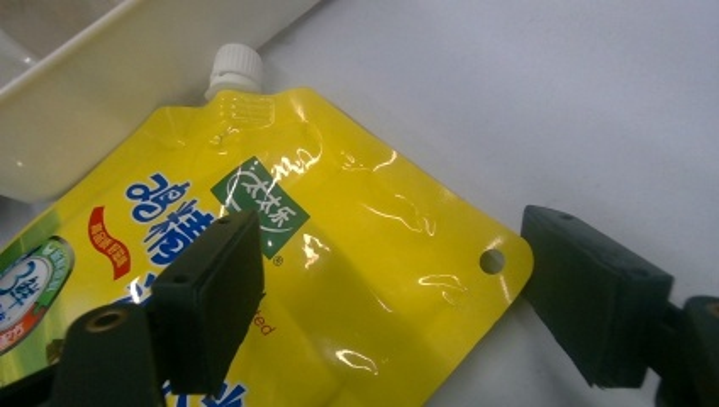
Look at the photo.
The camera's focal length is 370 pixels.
- viewer distance to the spot at <224, 189>: 0.126 metres
- closer: the spot at <31, 187> or the spot at <314, 263>: the spot at <314, 263>
- estimated depth of the spot at <414, 102>: 0.140 metres
- camera range to the spot at <66, 172>: 0.146 metres
- camera-to-spot at <704, 255> distance: 0.095 metres
